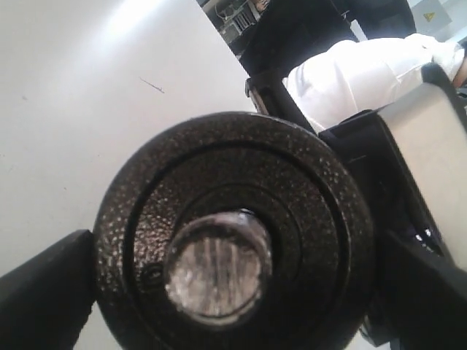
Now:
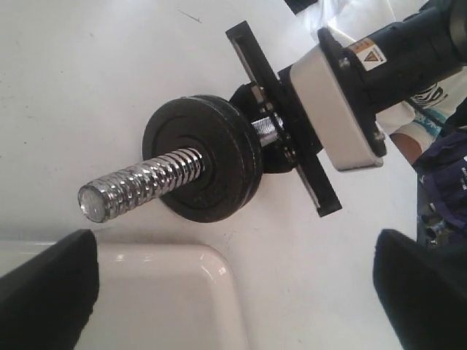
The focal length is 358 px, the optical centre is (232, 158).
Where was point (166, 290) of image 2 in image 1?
out of view
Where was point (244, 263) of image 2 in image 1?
out of view
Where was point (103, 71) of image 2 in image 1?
[24, 143]
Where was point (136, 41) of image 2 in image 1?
[77, 109]
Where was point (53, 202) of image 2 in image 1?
out of view
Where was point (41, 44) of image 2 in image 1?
out of view
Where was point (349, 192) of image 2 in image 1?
hidden
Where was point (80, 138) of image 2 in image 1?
out of view
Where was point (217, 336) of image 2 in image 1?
out of view
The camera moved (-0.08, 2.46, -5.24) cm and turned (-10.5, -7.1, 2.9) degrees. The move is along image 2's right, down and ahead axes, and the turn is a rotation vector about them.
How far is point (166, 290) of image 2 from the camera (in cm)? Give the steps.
In image 1: out of view, so can't triangulate
Estimated depth ~ 24.8 cm
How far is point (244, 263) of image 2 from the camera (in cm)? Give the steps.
In image 1: out of view, so can't triangulate
Estimated depth ~ 30.7 cm
